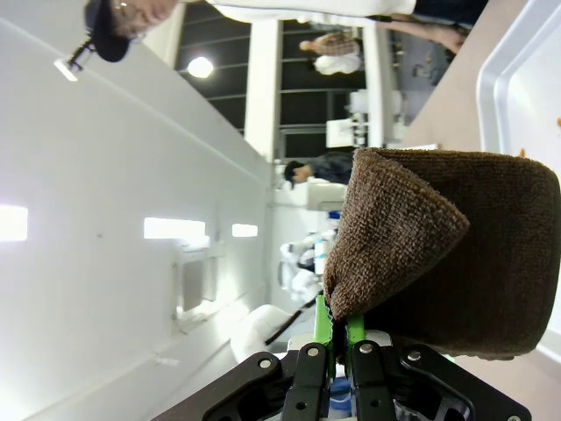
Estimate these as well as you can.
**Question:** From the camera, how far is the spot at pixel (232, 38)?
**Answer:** 5.77 meters

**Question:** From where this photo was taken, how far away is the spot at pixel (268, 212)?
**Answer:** 6.21 meters

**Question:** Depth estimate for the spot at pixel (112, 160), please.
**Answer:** 2.04 meters

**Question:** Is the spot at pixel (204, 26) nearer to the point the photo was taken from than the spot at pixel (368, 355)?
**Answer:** No

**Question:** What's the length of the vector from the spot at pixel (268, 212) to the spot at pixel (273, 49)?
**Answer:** 3.27 meters

